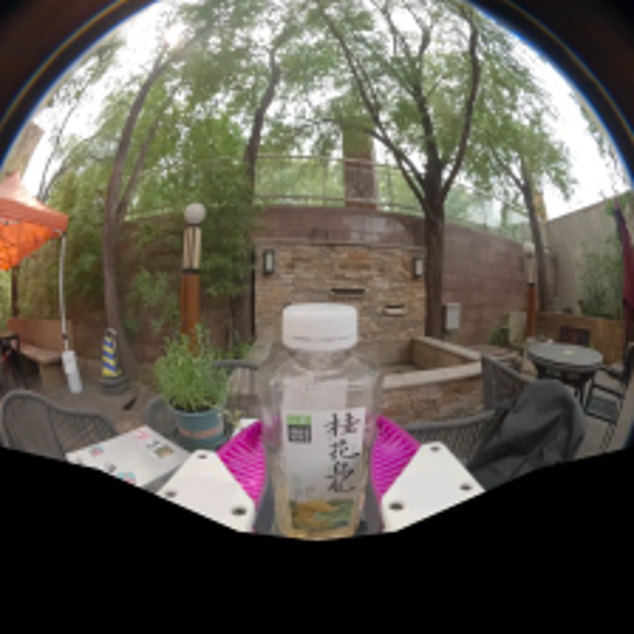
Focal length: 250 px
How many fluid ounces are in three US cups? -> There are 24 US fluid ounces in three US cups.
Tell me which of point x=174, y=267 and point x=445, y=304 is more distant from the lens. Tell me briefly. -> Farther: point x=445, y=304
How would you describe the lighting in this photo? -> Natural daylight, with a bright, washed-out sky
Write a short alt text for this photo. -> A fisheye view of an outdoor patio with trees and a stone wall, seen from a gripper with a drink in front of it.
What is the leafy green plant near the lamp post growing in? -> It is growing in a blue-green pot.
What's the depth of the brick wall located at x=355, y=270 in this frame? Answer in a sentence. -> The brick wall located at x=355, y=270 sits about 11.0 feet away.
